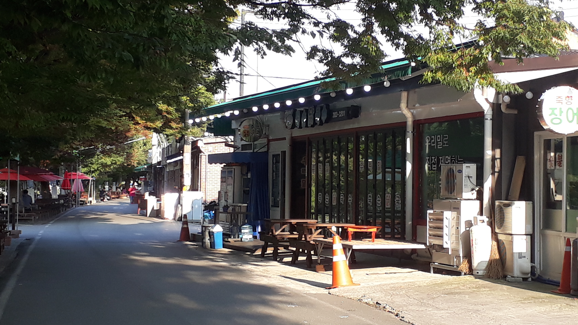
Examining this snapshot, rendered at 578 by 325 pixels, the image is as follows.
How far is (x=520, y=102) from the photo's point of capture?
52.4ft

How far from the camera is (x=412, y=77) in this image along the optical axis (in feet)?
62.9

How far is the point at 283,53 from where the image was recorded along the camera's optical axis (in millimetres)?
13855

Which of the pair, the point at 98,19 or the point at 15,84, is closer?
the point at 98,19

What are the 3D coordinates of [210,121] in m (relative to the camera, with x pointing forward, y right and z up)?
(30.62, -2.78, 1.48)

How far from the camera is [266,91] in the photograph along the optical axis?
112ft

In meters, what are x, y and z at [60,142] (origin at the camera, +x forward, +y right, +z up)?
(28.95, -7.60, 0.68)

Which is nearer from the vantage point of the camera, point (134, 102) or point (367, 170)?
point (134, 102)

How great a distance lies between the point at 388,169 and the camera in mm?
21066

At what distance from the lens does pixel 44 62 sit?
40.4 feet

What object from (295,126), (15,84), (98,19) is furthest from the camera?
(295,126)

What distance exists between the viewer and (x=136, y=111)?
76.1 ft

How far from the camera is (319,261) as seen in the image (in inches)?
710

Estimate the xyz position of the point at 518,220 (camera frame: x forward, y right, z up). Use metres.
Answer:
(15.33, 4.08, -1.03)

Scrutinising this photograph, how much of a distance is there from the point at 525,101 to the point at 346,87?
3.86 metres

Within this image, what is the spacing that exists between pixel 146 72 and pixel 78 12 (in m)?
4.89

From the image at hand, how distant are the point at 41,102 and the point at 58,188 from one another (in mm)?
65408

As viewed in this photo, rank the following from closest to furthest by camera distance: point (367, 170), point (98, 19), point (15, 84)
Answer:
point (98, 19) < point (15, 84) < point (367, 170)

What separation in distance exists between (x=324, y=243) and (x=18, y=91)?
8510 mm

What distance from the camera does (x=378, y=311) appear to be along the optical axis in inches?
477

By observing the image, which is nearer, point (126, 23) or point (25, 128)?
point (126, 23)

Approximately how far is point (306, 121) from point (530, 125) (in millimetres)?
10068

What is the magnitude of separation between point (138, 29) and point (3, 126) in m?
11.8
